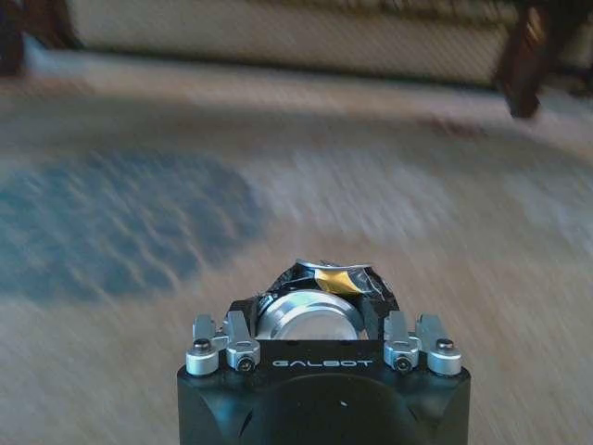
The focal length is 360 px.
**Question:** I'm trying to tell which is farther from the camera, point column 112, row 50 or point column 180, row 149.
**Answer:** point column 112, row 50

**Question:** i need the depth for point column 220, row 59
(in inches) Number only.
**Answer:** 57.8

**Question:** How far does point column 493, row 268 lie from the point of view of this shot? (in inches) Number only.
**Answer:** 17.8

